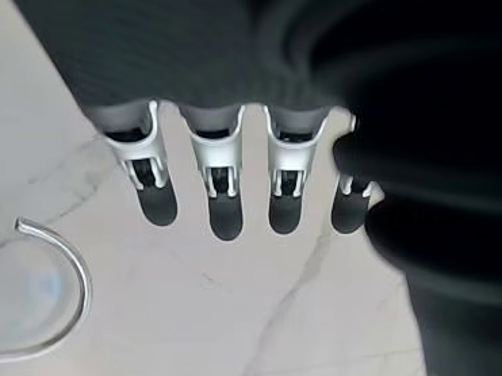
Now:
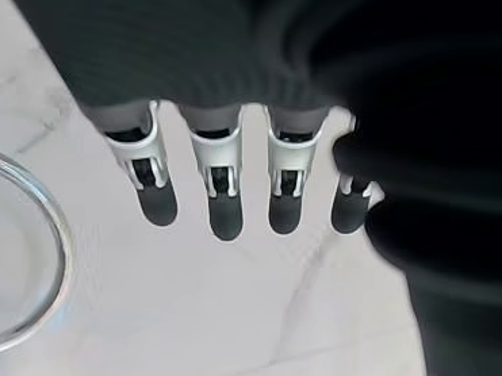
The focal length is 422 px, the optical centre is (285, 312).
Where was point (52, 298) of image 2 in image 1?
[72, 324]
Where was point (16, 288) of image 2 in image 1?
[48, 313]
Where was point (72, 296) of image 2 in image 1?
[88, 321]
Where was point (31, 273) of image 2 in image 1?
[60, 303]
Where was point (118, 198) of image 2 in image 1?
[130, 249]
